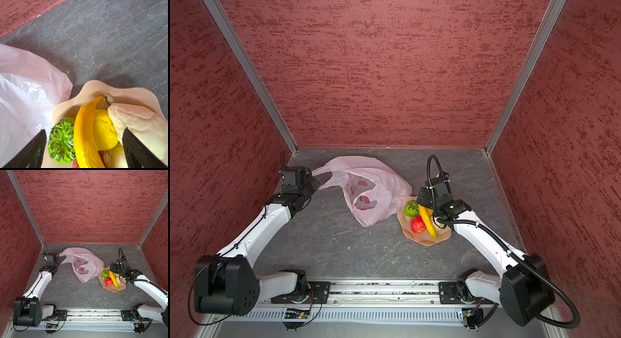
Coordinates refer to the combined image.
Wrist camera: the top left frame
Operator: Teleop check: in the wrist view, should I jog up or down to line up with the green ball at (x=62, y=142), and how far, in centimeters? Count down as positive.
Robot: 6.7
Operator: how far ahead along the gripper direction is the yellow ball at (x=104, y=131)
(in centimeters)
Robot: 4.5
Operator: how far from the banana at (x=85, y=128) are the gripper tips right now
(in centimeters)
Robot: 4.8
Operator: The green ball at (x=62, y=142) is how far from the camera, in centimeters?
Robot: 15.6
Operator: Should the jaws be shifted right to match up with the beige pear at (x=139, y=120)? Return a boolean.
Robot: true
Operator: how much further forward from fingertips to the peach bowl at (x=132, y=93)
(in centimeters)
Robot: 7.7
